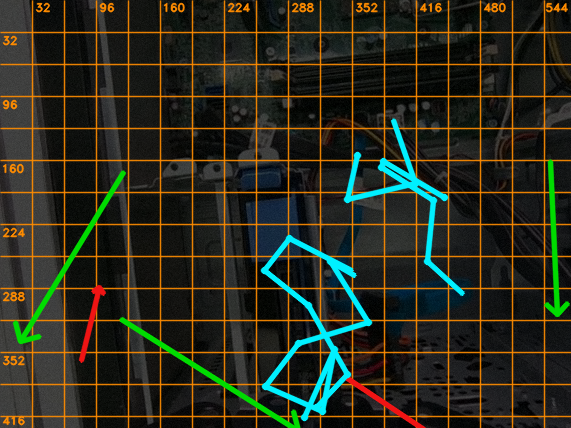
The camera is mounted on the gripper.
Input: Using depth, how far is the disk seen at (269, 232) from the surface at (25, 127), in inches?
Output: About 11.1 inches apart.
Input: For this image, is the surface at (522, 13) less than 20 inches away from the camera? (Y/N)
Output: Y.
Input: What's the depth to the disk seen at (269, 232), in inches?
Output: I'd say 7.0 inches.
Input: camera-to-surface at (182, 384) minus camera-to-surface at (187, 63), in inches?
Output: Estimated -2.8 inches.
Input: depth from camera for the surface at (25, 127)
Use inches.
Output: The surface at (25, 127) sits about 13.6 inches away.
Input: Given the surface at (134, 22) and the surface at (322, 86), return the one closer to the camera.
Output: Closer: the surface at (134, 22)
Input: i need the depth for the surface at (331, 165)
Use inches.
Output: That's 10.2 inches.
